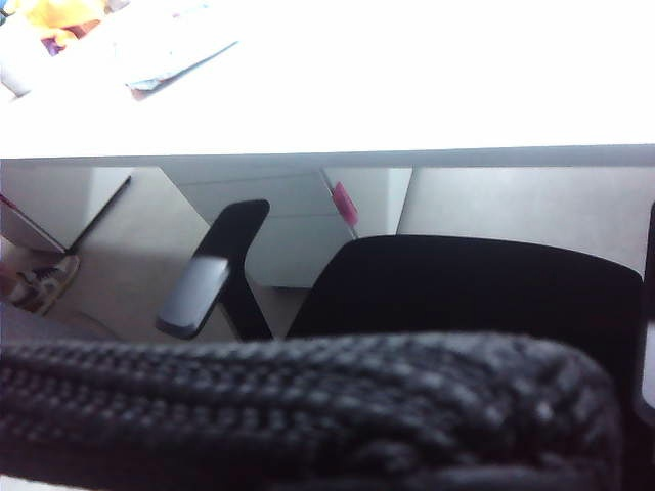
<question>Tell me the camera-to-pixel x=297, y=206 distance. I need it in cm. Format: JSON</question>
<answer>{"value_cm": 102.8}</answer>
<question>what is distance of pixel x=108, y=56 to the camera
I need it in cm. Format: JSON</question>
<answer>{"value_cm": 104.2}</answer>
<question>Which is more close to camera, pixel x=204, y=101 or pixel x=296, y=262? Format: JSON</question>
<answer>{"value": "pixel x=204, y=101"}</answer>
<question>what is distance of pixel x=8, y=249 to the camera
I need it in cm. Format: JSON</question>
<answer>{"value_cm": 215.4}</answer>
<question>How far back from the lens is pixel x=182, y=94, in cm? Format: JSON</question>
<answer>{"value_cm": 74.4}</answer>
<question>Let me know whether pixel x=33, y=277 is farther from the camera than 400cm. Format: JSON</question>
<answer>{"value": false}</answer>
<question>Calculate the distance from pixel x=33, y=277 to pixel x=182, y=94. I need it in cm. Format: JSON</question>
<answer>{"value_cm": 153.3}</answer>
